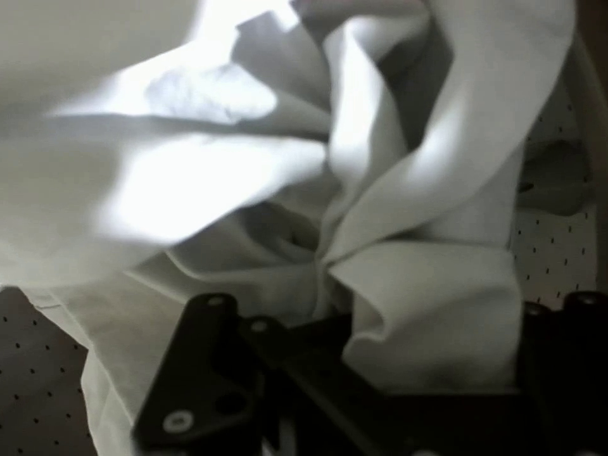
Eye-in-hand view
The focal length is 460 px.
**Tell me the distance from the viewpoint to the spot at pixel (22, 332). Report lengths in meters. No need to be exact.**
0.36 meters

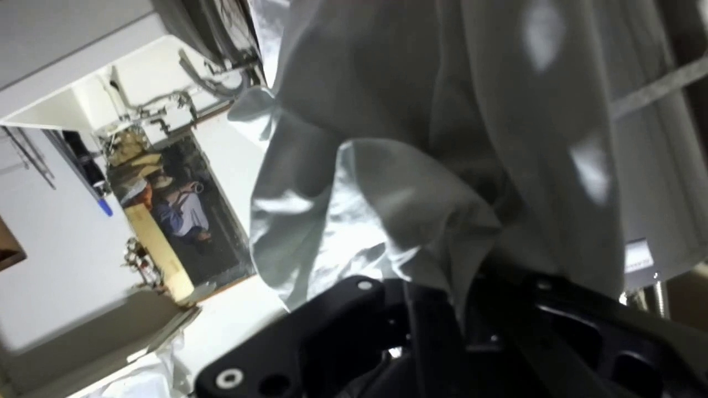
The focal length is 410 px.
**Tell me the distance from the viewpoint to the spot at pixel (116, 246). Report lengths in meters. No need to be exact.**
1.79 meters

